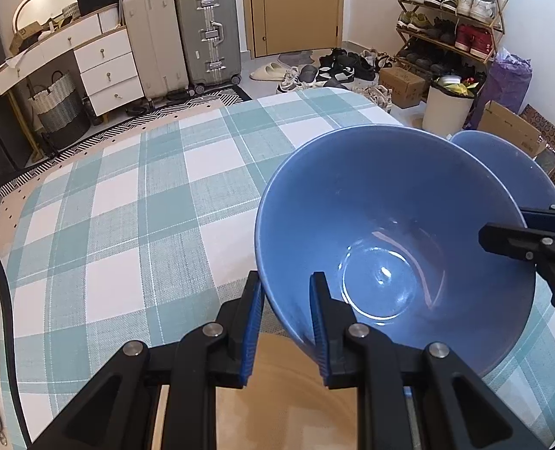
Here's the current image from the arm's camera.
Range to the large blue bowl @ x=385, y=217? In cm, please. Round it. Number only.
20
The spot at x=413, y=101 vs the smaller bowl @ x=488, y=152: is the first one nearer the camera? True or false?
False.
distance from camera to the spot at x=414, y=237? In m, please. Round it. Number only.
0.19
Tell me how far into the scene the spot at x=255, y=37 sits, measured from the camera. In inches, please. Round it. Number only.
69
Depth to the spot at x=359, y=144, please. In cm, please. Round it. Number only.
17
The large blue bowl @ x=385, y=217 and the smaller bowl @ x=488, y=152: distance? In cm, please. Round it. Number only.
20
